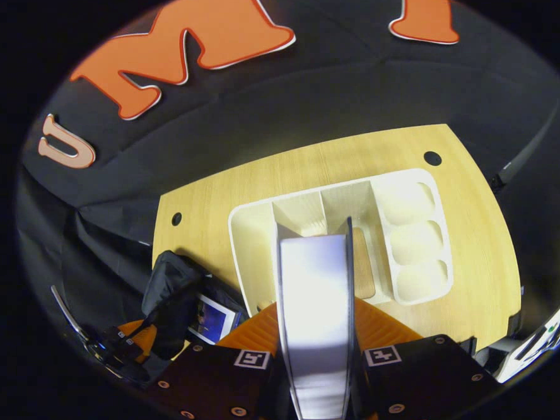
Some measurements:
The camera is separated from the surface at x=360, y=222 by 42 centimeters.
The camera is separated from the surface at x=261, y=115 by 39 centimeters.
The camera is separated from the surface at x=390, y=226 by 26 centimeters.
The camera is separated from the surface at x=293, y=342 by 8 centimeters.
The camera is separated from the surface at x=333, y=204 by 34 centimeters.
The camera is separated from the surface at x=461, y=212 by 34 centimeters.
